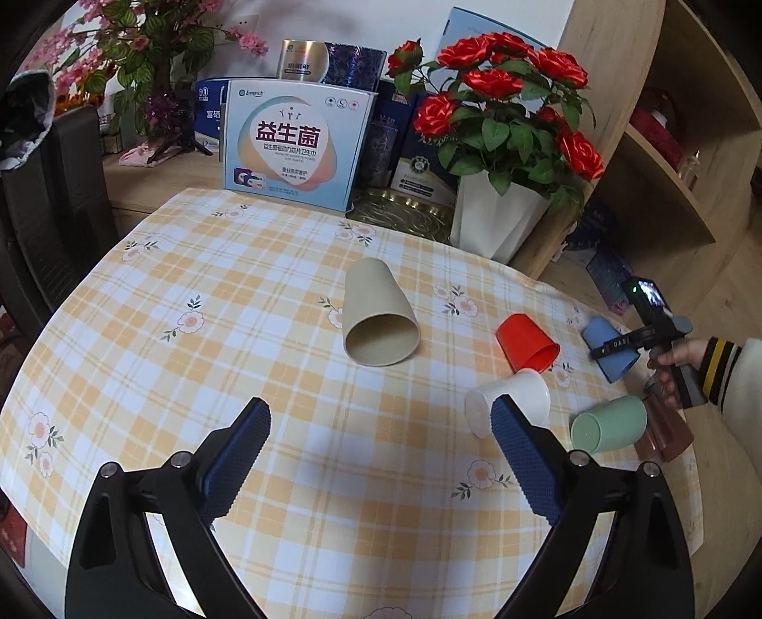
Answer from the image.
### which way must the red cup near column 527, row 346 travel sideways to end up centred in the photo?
left

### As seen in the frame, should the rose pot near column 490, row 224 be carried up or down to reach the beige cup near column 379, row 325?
down

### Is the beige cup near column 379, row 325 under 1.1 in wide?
No.

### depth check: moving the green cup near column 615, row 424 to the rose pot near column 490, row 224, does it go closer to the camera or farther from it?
farther

